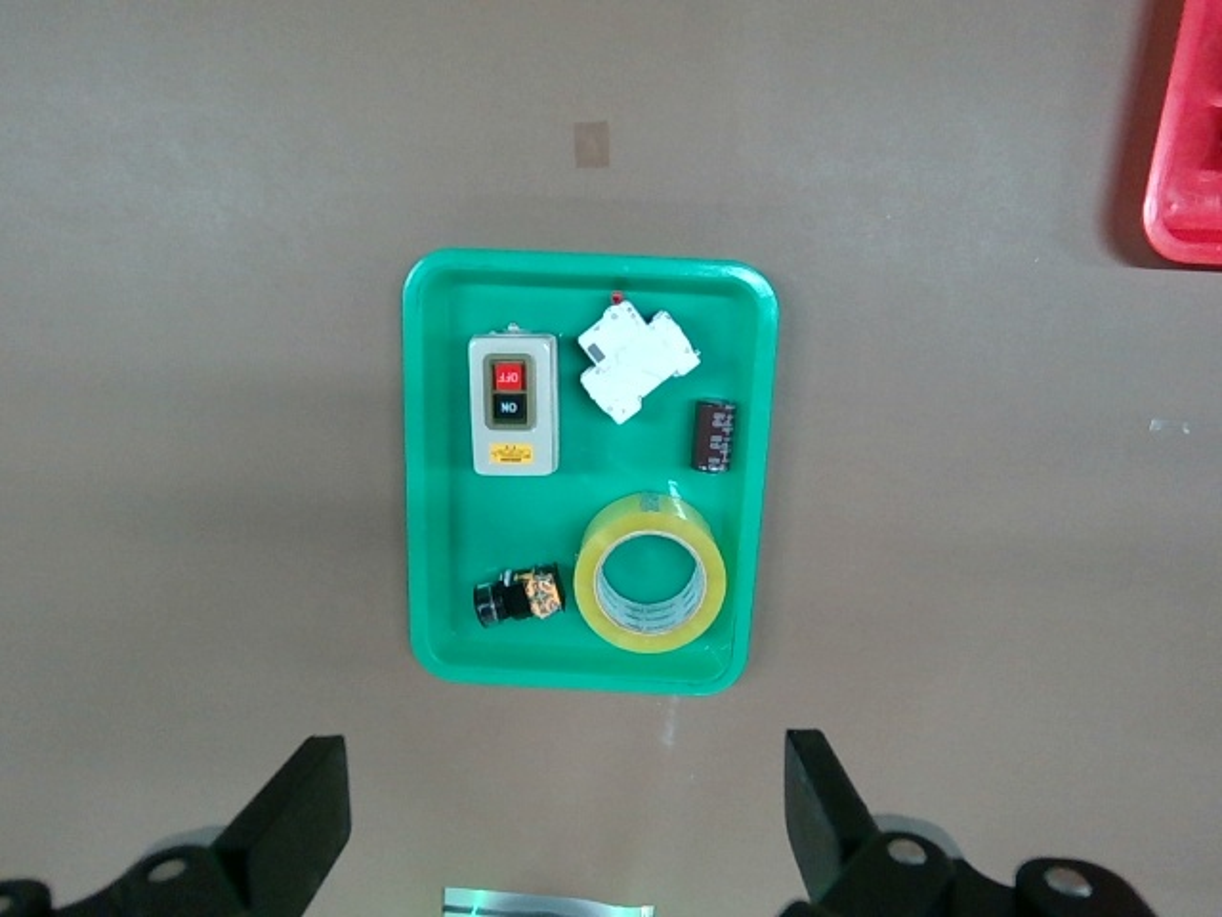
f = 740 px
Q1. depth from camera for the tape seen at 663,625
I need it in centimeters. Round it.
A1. 55 cm

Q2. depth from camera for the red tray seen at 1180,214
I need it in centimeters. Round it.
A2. 51 cm

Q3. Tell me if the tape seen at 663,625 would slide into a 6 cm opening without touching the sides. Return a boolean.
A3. False

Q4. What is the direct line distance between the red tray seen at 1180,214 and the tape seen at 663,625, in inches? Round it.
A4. 18 in

